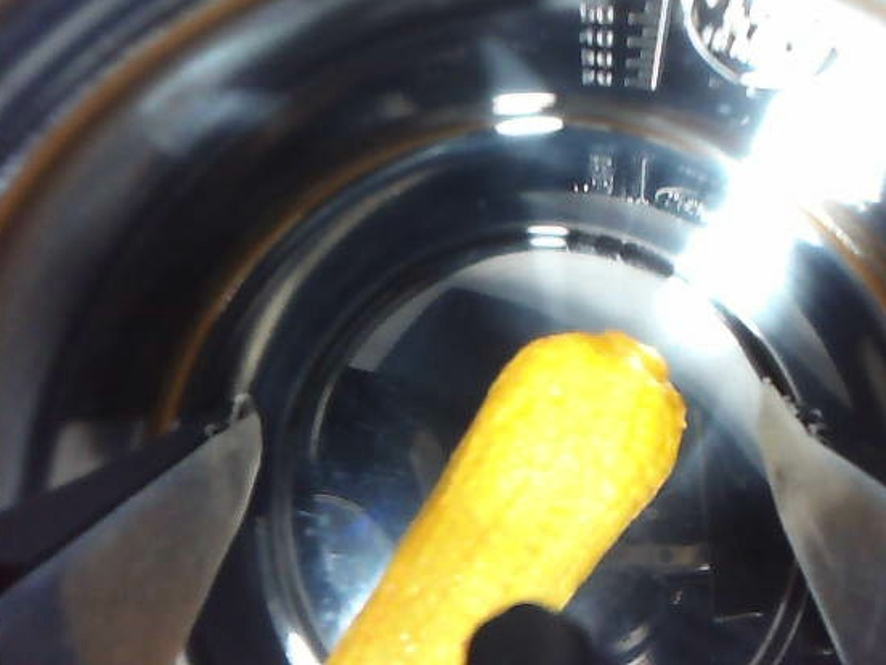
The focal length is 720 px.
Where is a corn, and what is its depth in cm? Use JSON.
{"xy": [572, 440], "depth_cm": 12.8}
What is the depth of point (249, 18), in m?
0.117
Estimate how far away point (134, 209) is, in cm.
12.8
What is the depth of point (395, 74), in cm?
13.6
